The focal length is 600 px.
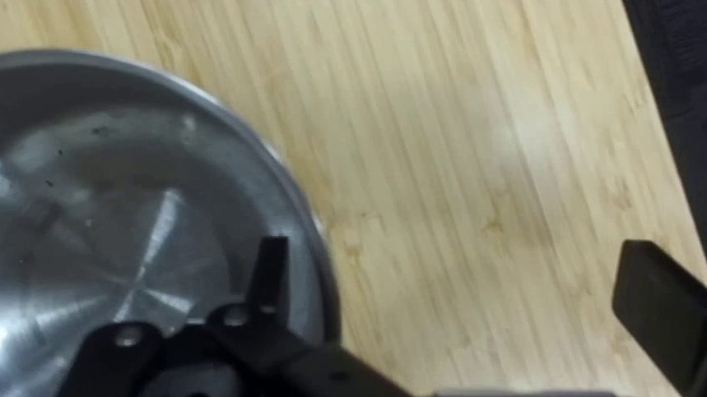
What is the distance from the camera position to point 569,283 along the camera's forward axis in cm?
18.7

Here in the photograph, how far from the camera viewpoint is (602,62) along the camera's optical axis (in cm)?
18.3

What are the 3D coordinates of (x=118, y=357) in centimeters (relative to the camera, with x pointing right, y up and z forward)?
(-3.9, -2.7, 10.1)

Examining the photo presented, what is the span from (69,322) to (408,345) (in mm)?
100

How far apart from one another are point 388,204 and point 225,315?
79 mm

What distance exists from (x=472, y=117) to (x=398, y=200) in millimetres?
33

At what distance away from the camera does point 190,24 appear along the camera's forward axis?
0.176 m

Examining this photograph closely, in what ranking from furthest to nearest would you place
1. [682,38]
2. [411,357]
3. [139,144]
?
[682,38], [411,357], [139,144]

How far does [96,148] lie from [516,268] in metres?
0.127

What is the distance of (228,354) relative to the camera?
0.107m

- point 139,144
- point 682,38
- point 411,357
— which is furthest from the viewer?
point 682,38

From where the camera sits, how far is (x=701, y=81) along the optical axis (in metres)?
1.055

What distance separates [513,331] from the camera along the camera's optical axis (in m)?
0.187

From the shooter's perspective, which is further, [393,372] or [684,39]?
[684,39]

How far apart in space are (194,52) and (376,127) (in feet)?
0.191

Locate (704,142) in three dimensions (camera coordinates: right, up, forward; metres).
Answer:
(0.614, 0.098, 1.063)

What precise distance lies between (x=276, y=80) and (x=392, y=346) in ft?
0.288

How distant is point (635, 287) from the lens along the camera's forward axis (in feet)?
0.499

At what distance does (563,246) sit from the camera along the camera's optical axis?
18.6 cm

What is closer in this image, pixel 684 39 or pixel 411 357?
pixel 411 357

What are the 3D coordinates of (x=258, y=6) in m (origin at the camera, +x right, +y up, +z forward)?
(-0.028, 0.057, 0.177)

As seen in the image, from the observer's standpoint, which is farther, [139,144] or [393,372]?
[393,372]

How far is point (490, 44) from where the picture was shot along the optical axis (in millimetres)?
181
